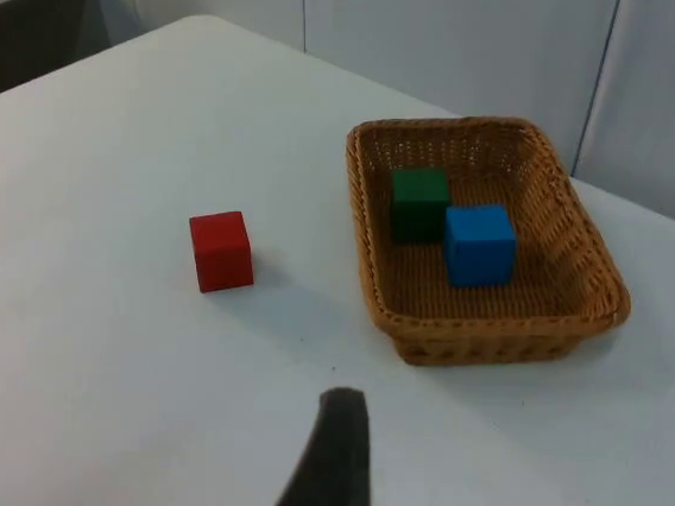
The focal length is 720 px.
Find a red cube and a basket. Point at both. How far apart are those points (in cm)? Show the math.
Red cube: pixel (220, 251), depth ≈ 61.7 cm
Basket: pixel (489, 334), depth ≈ 51.8 cm
Offset across the image ≈ 21.2 cm
Depth offset = 61.7 − 51.8 = 9.9 cm
Straight-line distance = √(offset across the image² + depth offset²) = √(21.2² + 9.9²) = 23.4 cm
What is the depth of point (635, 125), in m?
0.72
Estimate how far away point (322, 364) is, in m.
0.58
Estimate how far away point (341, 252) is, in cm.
68.4
